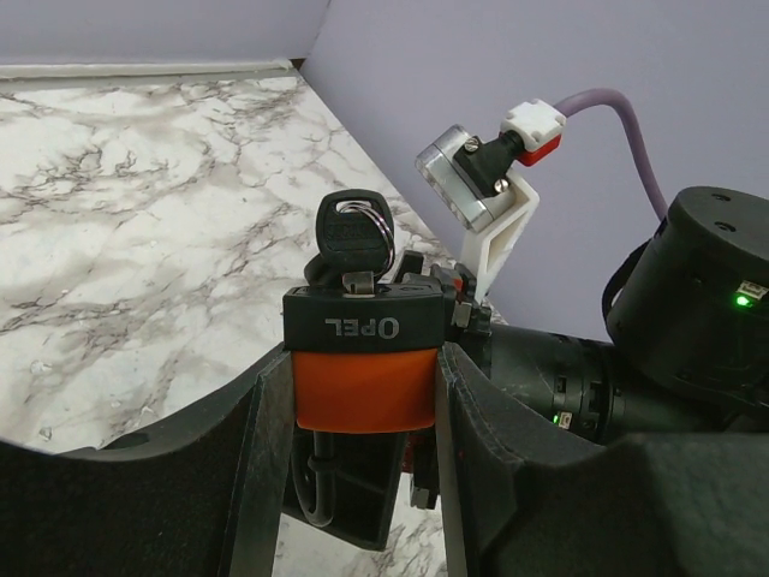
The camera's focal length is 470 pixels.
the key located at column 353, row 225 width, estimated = 22 millimetres.
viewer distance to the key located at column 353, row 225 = 133 millimetres.
